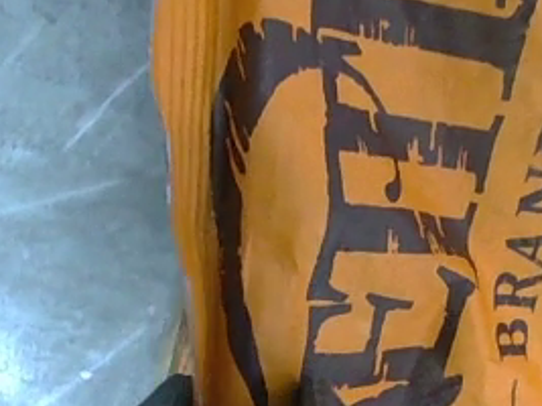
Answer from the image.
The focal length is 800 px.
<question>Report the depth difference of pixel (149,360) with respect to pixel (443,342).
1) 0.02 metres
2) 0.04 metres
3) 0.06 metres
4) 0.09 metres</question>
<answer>3</answer>
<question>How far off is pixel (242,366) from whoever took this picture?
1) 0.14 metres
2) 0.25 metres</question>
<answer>1</answer>
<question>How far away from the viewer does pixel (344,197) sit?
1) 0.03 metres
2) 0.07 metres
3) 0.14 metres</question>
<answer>3</answer>
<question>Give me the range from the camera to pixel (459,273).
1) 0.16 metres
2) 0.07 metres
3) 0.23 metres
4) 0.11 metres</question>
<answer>1</answer>
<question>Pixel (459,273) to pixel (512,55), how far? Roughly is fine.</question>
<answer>0.04 metres.</answer>
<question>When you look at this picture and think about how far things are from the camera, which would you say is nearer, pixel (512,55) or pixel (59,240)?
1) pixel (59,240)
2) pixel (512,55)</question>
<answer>2</answer>
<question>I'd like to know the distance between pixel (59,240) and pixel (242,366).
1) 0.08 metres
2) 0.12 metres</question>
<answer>1</answer>
